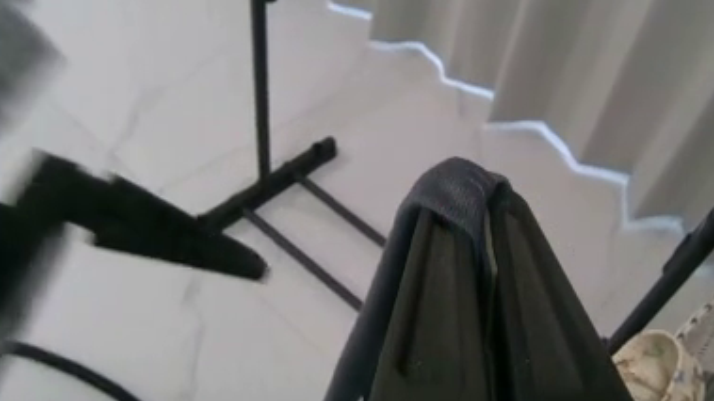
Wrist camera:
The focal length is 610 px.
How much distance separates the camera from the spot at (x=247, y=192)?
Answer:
Roughly 1.24m from the viewpoint.
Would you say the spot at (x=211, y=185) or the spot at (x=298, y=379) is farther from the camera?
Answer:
The spot at (x=211, y=185) is farther.
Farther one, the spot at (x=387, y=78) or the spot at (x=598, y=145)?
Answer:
The spot at (x=387, y=78), by depth.
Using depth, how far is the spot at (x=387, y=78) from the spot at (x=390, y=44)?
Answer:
0.13m
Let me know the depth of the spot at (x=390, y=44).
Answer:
1.67m or so.
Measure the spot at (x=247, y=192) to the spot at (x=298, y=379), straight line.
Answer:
0.40m
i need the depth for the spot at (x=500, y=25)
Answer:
Roughly 1.44m.
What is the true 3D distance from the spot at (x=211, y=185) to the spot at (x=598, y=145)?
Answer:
Around 0.87m, point to point.
